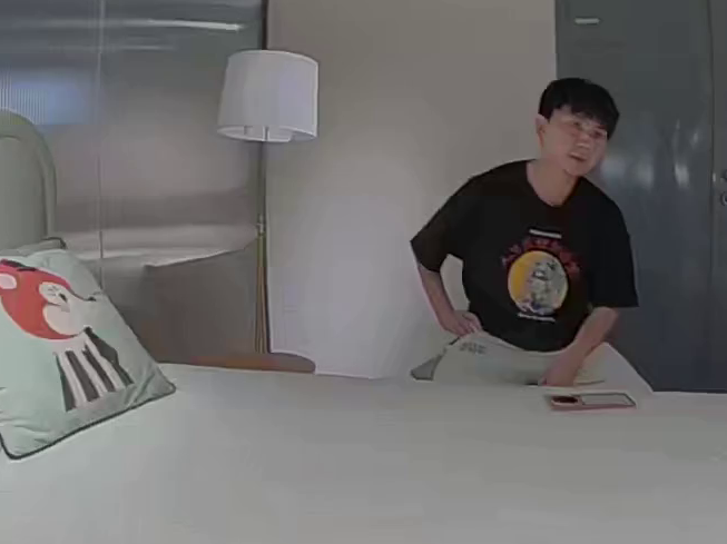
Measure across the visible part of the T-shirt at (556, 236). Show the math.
Real span ~ 46.7 cm
Opposite edges: (477, 315), (603, 191)
Apparent span = sqrt((603 - 477)**2 + (315 - 191)**2) = 177 px
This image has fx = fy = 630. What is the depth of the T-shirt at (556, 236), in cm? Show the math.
Distance from the camera = focal length * real span / apparent span = 630 * 46.7 / 177 = 166.2 cm
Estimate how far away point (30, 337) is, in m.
0.943
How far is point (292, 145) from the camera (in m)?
2.819
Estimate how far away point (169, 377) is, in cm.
132.1
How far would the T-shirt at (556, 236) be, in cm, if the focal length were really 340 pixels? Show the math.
Distance from the camera = focal length * real span / apparent span = 340 * 46.7 / 177 = 89.7 cm
